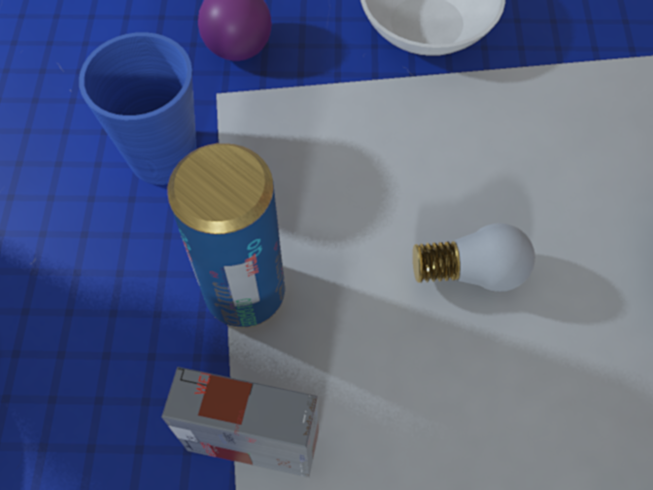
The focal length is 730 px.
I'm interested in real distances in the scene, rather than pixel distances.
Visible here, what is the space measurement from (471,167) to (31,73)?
0.346 metres

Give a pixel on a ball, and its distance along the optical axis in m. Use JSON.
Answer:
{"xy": [234, 27], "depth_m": 0.527}

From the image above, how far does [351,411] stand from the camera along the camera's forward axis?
1.451 ft

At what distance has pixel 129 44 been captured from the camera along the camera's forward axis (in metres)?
0.469

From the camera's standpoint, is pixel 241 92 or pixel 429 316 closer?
pixel 429 316

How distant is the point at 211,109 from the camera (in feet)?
1.801

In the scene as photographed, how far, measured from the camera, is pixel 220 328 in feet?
1.533

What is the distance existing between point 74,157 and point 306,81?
18.3 cm

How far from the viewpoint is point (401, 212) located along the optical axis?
1.664ft

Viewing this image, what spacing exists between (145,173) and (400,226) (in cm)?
18.1

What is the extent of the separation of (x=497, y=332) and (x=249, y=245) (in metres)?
0.185

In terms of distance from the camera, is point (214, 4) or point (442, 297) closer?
point (442, 297)

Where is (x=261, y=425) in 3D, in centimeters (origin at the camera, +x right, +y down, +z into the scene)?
(-3.2, 8.9, 35.8)

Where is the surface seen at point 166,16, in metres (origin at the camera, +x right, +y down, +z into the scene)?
(-0.131, -0.187, 0.593)

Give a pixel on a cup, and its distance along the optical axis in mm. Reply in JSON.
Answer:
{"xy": [142, 88], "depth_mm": 501}

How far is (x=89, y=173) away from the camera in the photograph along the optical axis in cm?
52.2

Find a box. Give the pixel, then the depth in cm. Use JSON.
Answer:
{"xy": [243, 421], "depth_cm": 35.9}

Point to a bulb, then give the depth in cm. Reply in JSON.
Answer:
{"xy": [478, 259], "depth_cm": 45.0}

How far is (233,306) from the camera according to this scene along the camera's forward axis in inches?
17.02

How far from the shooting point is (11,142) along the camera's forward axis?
53.4 centimetres
